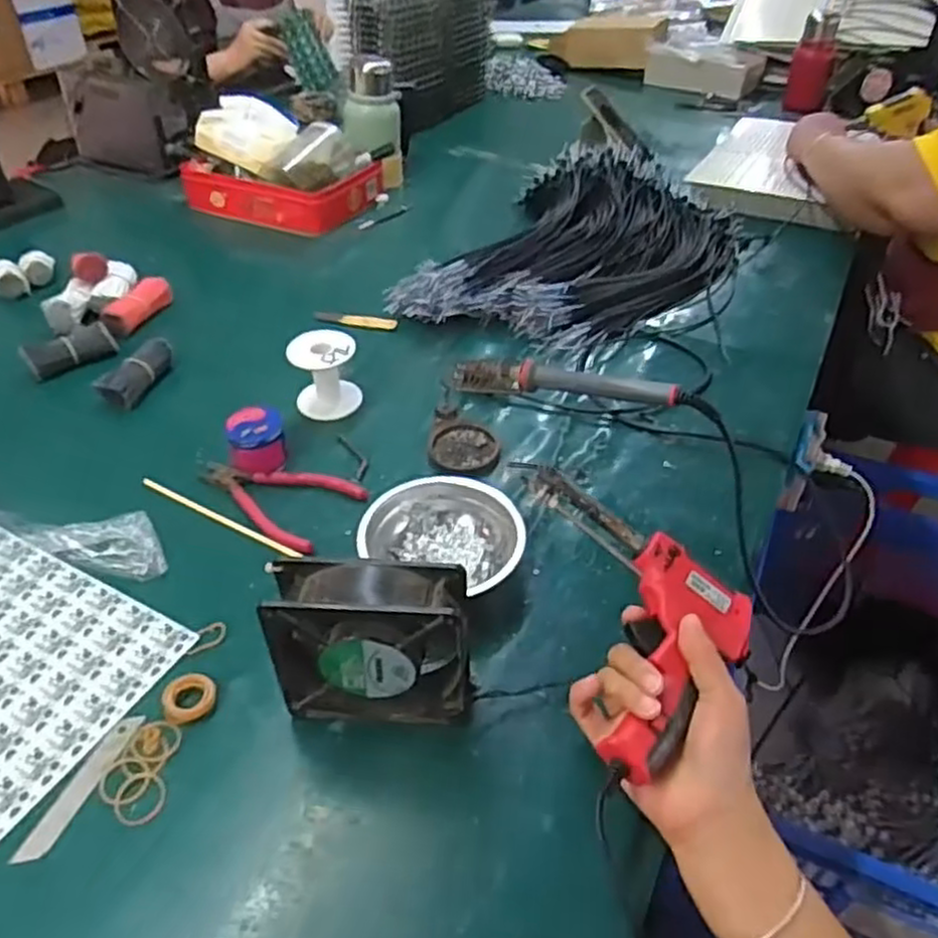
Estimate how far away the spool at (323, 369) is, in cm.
74.4
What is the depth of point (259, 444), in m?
0.66
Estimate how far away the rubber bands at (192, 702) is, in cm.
50.8
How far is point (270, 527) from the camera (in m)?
0.64
